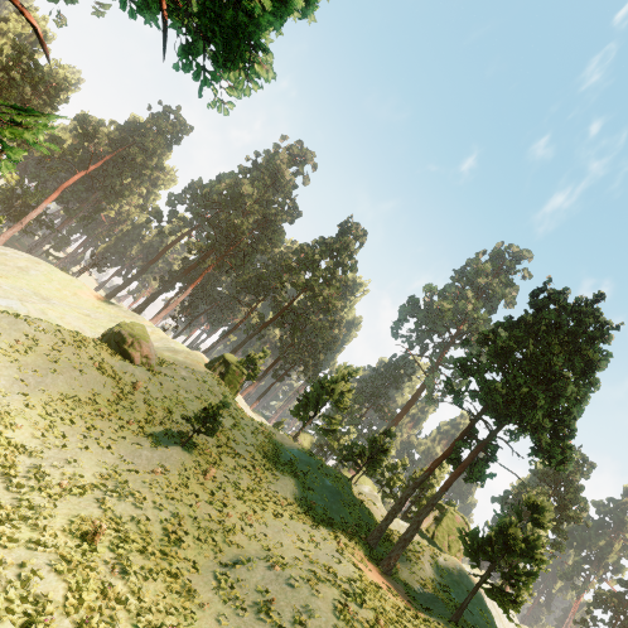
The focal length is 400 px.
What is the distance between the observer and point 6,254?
5528 cm

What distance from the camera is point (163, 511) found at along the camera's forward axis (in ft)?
57.1

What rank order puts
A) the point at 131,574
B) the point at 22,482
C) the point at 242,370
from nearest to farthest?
the point at 131,574, the point at 22,482, the point at 242,370

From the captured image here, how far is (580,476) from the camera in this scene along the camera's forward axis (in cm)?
5577

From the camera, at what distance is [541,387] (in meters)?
26.0

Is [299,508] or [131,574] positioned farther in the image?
[299,508]

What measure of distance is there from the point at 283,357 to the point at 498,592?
47111 mm

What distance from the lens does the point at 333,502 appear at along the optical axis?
2892cm

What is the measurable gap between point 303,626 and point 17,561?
920 centimetres

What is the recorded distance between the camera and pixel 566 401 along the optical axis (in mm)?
26833

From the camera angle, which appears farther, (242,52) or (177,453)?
(177,453)

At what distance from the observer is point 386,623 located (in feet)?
52.5

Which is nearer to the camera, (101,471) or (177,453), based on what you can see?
(101,471)

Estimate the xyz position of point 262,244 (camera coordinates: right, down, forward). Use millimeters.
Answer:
(-7823, -10790, 65222)

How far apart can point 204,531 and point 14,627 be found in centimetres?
842

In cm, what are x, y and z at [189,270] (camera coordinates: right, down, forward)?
(-1980, -673, 6689)

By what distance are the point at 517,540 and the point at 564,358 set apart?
12.7 meters

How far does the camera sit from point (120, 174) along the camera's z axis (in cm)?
7030

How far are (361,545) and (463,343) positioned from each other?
17150 mm

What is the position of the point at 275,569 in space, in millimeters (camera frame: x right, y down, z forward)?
(-1542, 10561, 16031)

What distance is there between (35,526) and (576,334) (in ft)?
104

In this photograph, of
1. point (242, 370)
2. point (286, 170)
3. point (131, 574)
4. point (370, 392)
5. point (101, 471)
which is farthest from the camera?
point (370, 392)

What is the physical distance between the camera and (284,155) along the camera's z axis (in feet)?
229
